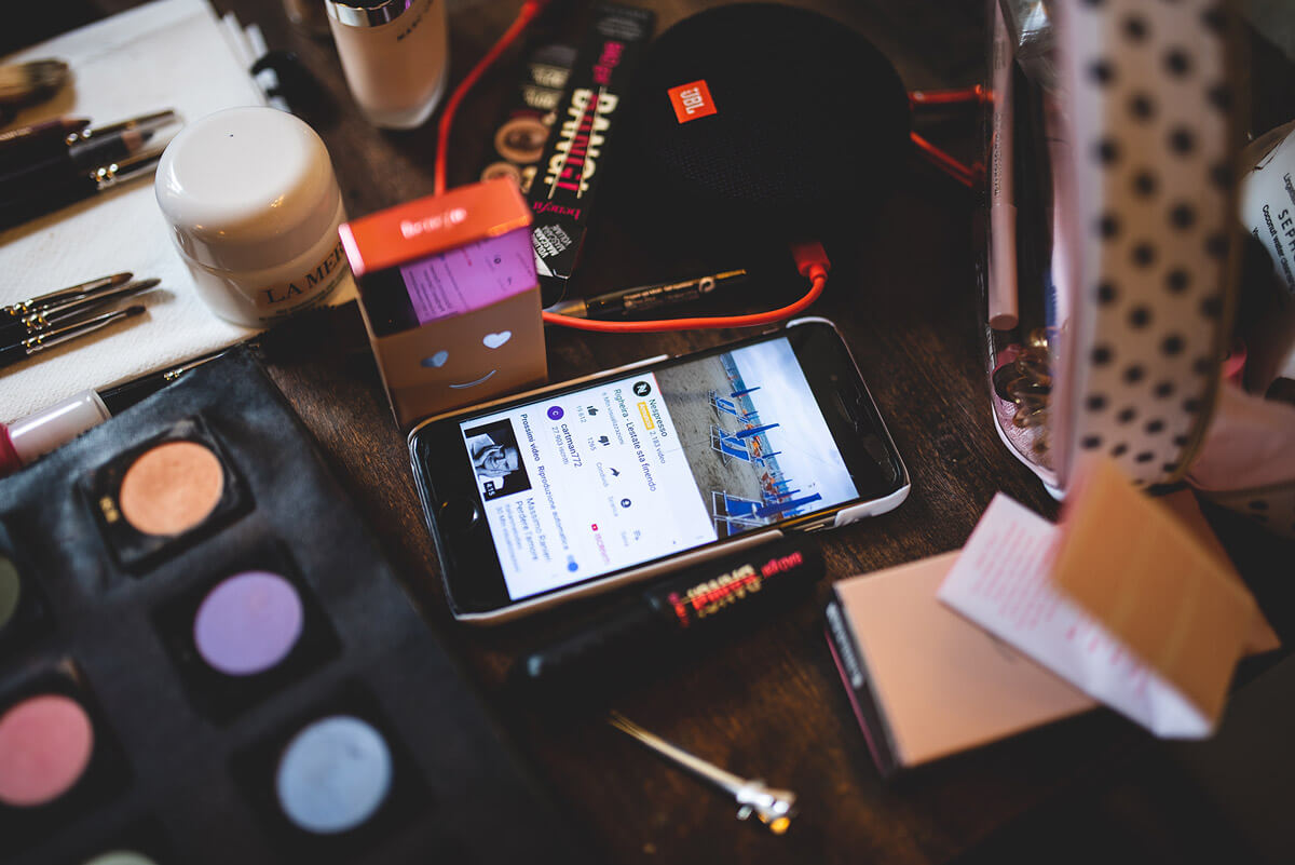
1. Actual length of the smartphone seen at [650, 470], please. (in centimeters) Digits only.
14.6
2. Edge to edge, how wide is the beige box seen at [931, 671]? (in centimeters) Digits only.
6.6
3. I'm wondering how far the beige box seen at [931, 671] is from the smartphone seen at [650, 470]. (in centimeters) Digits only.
10.2
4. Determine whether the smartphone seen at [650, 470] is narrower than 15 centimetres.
yes
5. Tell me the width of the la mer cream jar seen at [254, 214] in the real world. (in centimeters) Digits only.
6.4
